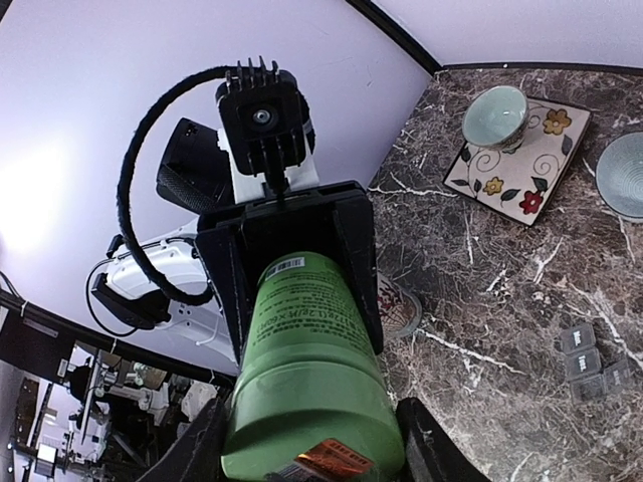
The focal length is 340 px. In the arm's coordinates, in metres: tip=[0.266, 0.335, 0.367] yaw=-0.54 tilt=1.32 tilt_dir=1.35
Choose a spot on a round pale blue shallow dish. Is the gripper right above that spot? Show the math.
Round pale blue shallow dish: pixel (610, 183)
Going straight down, the gripper lands at: (313, 416)
Offset right in the image ≈ 0.163 m
Offset up in the image ≈ 0.217 m
Image right, in the arm's axes = (cos(yaw), sin(yaw)) = (cos(-0.54), sin(-0.54)) = (0.858, -0.514)
Image up, in the arm's axes = (-sin(yaw), cos(yaw)) = (0.514, 0.858)
Move = offset right × image right + offset up × image up = 0.163 × (0.858, -0.514) + 0.217 × (0.514, 0.858) = (0.251, 0.102) m
New position = tip + move = (0.266, 0.335) + (0.251, 0.102) = (0.517, 0.437) m
Length of the move = √(0.251² + 0.102²) = 0.271 m
Lined up (within 0.02 m)? 0.271 ≥ 0.02, so no
